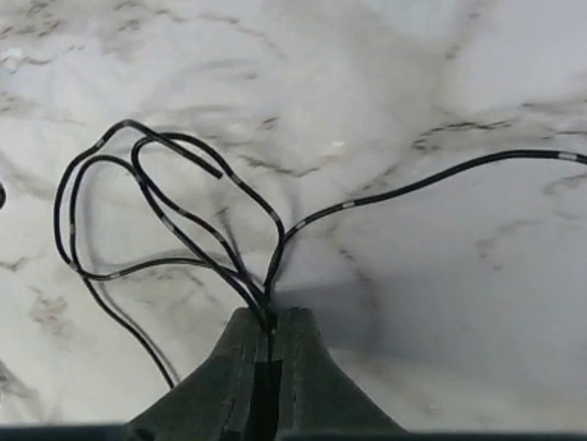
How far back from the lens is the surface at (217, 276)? 15.4 centimetres
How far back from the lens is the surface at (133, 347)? 17.4 centimetres
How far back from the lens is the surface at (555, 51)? 10.9 centimetres
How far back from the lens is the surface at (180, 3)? 12.7 centimetres
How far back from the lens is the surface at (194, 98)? 13.5 centimetres
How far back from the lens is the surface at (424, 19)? 11.3 centimetres
